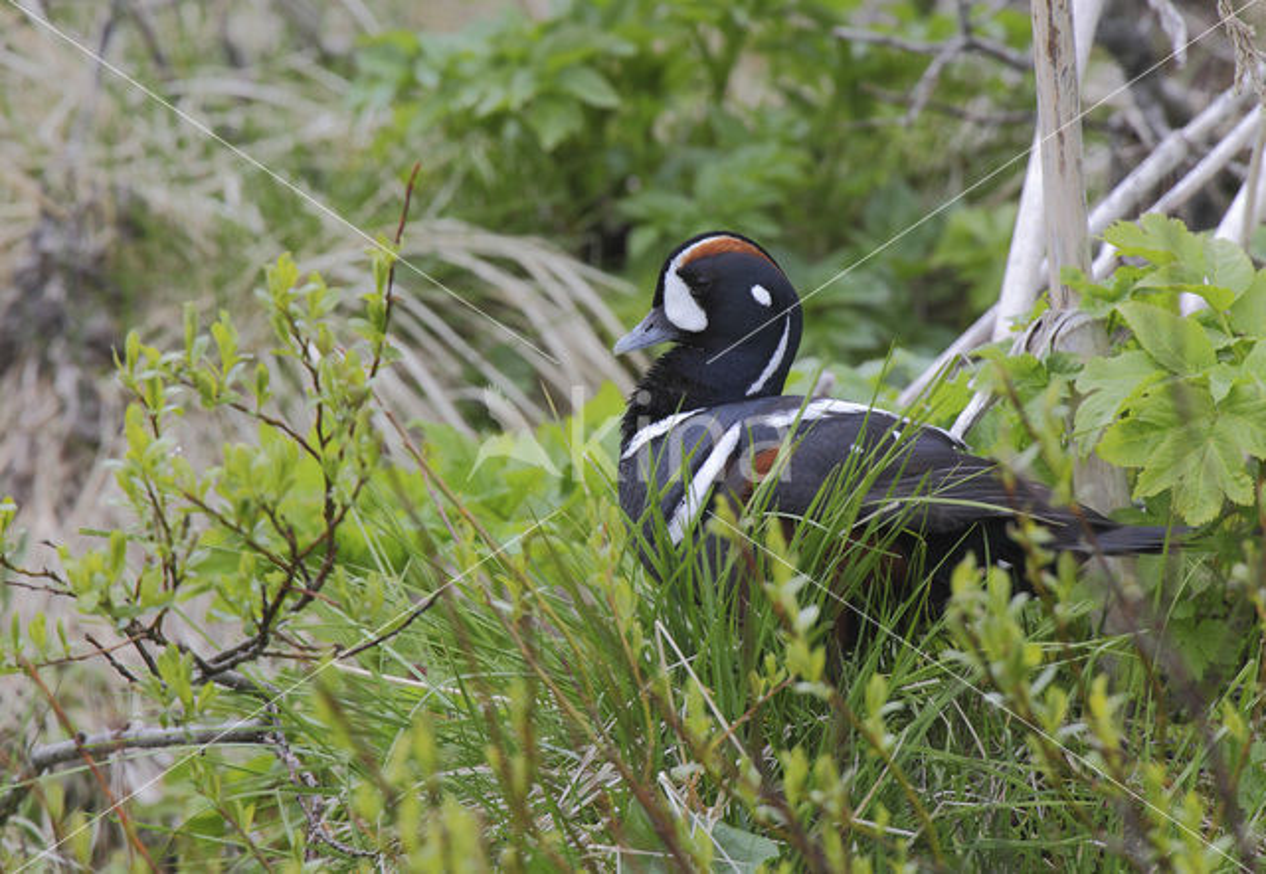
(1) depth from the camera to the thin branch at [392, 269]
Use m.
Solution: I'd say 1.18m.
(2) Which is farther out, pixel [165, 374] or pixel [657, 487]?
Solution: The more distant is pixel [657, 487].
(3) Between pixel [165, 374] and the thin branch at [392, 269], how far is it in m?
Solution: I'd say 0.14m.
